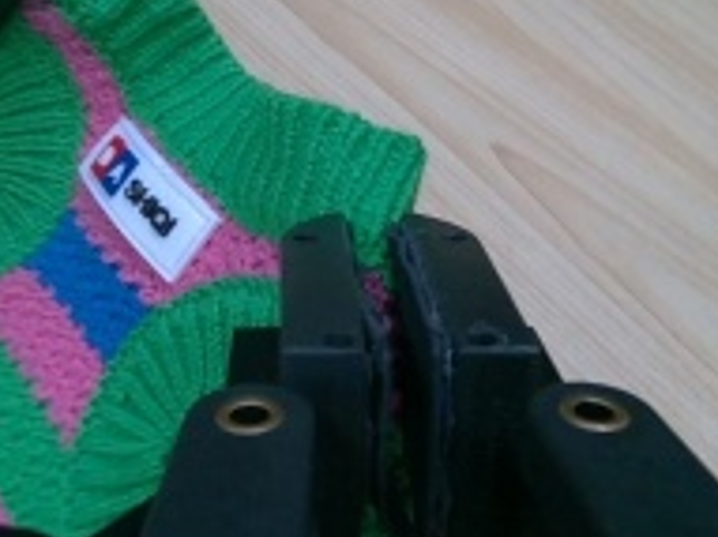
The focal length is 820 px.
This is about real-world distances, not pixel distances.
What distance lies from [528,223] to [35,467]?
0.124 meters

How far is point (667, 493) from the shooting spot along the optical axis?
6.3 centimetres

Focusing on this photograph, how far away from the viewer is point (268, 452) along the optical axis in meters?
0.067

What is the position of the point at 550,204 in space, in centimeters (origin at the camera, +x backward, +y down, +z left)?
(-20.7, -1.6, -4.7)

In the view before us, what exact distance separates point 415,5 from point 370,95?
1.64 inches

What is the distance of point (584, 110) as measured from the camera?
0.740 ft

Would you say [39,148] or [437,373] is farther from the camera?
[39,148]

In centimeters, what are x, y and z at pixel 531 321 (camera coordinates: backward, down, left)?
(-18.8, 1.2, -3.9)

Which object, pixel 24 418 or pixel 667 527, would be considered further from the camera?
pixel 24 418

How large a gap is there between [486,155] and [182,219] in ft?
0.302

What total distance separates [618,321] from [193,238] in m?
0.099

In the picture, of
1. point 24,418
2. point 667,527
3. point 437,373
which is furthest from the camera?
point 24,418

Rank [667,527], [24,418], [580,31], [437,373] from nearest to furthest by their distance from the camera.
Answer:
1. [667,527]
2. [437,373]
3. [24,418]
4. [580,31]

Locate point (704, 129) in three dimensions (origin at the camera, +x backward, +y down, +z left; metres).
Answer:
(-0.226, -0.038, -0.093)

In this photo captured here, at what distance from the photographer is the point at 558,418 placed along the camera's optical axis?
0.073 meters

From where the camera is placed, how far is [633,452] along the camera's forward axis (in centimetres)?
6.8

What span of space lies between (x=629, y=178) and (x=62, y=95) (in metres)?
0.141

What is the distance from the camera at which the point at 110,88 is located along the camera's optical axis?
0.159m

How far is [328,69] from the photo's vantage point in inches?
8.93

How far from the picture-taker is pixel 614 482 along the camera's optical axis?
0.064 metres

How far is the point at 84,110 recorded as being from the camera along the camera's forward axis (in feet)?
0.527

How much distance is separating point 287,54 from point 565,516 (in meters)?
0.185

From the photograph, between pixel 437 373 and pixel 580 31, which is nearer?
pixel 437 373
